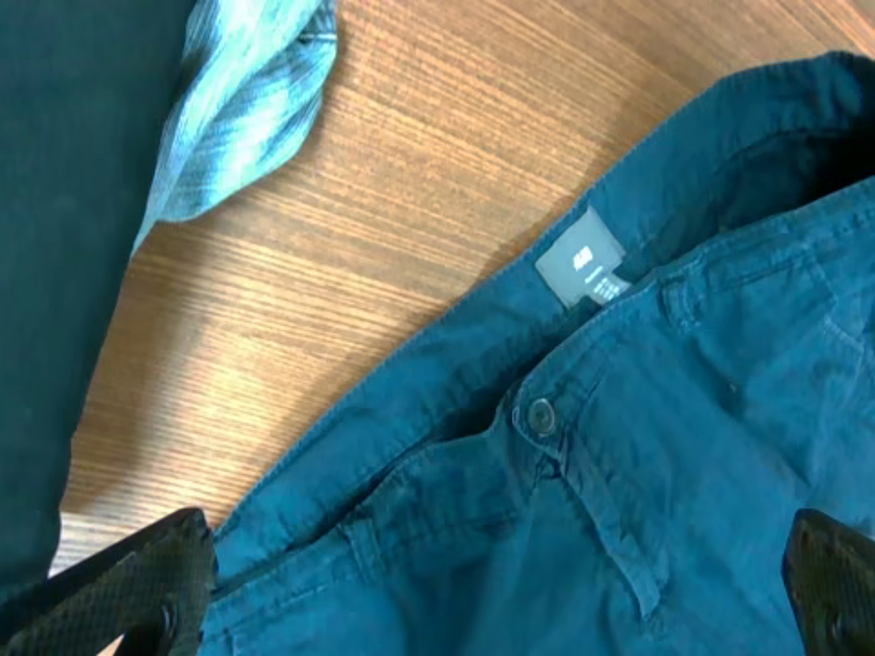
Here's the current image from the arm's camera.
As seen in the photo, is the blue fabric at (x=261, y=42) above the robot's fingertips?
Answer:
Yes.
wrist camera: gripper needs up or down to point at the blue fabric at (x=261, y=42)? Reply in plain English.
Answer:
Go up.
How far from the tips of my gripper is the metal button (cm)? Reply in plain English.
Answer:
Estimated at 14.5 cm.
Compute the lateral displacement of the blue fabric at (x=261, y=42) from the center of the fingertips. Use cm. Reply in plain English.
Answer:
For the blue fabric at (x=261, y=42): 7.1 cm left.
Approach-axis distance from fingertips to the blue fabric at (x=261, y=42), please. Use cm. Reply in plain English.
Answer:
About 12.3 cm, forward only.
